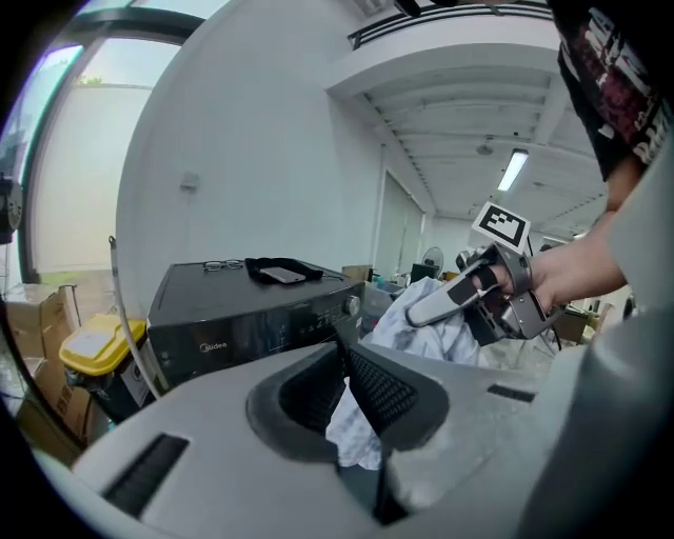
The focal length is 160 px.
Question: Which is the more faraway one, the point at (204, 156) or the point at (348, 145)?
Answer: The point at (348, 145).

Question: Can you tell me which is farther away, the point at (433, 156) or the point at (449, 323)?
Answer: The point at (433, 156).

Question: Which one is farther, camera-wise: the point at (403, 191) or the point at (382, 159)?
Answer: The point at (403, 191).

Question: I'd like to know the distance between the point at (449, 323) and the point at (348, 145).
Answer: 1.73 m.

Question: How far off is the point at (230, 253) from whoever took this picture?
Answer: 0.83 m.

